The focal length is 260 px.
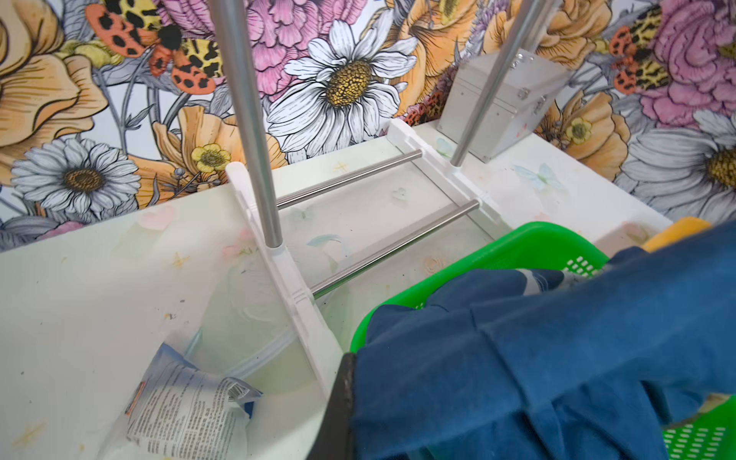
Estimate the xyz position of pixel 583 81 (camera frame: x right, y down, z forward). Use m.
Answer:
(0.577, -0.342, 0.666)

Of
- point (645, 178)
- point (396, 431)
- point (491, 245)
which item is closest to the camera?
point (396, 431)

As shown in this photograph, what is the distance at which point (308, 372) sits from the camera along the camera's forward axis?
308 millimetres

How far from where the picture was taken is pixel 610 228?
539mm

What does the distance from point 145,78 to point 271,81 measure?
0.547 feet

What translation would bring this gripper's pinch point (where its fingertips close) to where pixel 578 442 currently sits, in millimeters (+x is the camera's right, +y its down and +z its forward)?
(164, 105, 99)

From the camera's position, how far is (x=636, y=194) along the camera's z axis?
2.142ft

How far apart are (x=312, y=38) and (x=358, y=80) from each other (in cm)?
12.4

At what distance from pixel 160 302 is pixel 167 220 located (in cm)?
13.1

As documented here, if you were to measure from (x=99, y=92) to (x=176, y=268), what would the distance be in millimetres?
226

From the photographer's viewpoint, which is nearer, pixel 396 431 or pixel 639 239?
pixel 396 431

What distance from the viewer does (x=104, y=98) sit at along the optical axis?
1.061 feet

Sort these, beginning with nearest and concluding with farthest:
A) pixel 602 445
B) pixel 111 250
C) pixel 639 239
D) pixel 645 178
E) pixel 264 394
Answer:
pixel 602 445
pixel 264 394
pixel 111 250
pixel 639 239
pixel 645 178

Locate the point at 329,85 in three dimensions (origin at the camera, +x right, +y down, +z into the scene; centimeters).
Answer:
(-5.8, -24.2, 48.6)

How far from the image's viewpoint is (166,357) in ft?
0.918

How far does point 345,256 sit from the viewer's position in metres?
0.417

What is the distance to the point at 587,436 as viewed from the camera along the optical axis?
0.633ft

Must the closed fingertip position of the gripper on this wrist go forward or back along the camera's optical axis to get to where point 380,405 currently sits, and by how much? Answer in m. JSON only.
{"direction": "back", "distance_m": 0.024}

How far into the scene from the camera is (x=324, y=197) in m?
0.489

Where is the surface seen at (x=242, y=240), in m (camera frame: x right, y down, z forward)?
(-0.187, 0.026, 0.411)

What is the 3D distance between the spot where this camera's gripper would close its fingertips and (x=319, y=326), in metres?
0.220

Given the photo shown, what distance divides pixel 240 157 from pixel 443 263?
408mm

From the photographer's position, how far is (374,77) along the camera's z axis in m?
0.534

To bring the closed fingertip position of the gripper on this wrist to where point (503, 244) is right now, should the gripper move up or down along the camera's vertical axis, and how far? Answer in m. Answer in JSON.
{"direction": "up", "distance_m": 0.023}

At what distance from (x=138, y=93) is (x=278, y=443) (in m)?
0.433

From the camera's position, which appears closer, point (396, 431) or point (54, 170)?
point (396, 431)

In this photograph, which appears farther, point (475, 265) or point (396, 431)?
point (475, 265)
